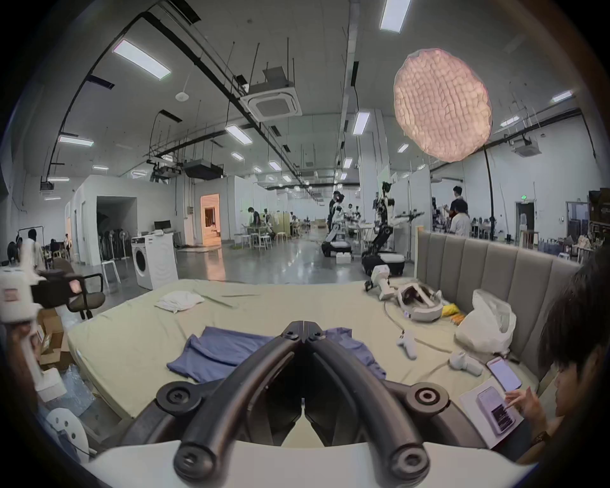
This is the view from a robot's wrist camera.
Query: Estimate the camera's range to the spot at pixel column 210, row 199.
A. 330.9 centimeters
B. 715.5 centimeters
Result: B
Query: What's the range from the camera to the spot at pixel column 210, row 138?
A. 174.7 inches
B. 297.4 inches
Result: A
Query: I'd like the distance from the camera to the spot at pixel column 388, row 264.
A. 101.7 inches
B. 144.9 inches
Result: A
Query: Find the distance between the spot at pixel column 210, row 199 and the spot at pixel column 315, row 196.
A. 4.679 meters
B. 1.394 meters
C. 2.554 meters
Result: A
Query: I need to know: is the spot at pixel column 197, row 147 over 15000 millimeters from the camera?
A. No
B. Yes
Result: A
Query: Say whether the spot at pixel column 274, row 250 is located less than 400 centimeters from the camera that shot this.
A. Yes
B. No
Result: B
